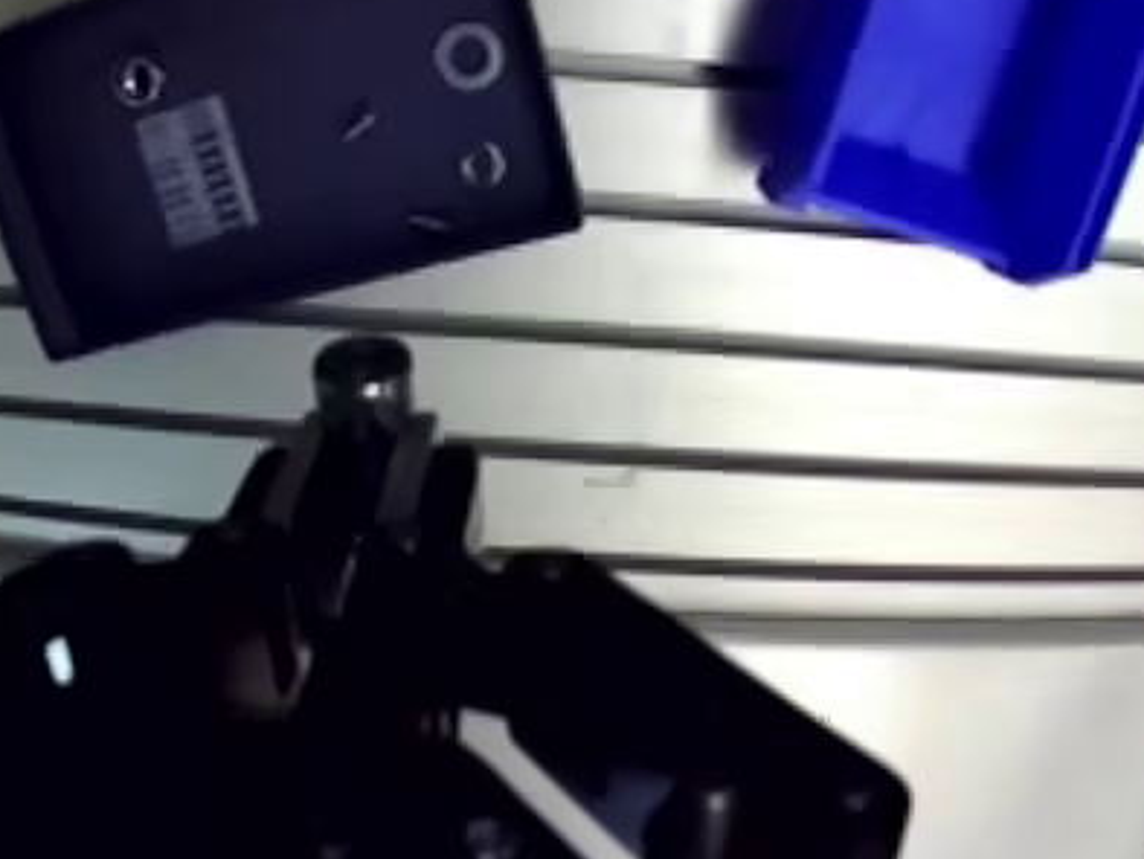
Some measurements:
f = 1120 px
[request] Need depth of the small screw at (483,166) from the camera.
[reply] ~38.7 cm
